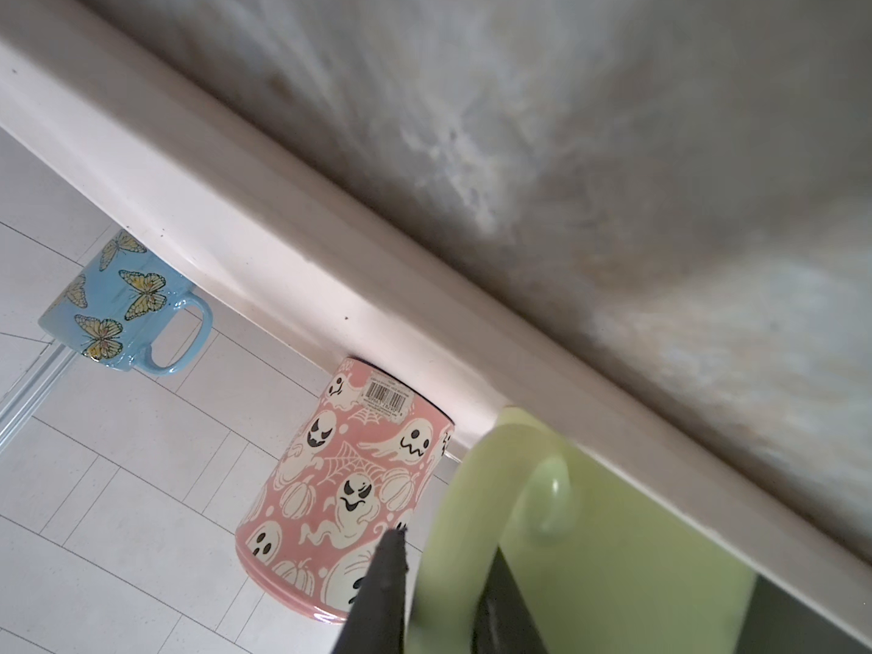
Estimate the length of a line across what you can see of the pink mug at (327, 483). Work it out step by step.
Real size ≈ 7.3 cm
Endpoints: (283, 455), (395, 527)
Size in pixels = √((395 − 283)² + (527 − 455)²) = 133 px
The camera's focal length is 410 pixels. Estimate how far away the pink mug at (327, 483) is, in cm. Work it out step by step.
Distance from the camera = focal length × real size / size in pixels = 410 × 7.3 / 133 = 22.5 cm
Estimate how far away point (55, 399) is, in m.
0.675
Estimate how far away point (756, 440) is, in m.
0.069
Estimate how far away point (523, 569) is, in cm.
9.8
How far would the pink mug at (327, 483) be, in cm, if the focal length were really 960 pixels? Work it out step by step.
Distance from the camera = focal length × real size / size in pixels = 960 × 7.3 / 133 = 52.7 cm
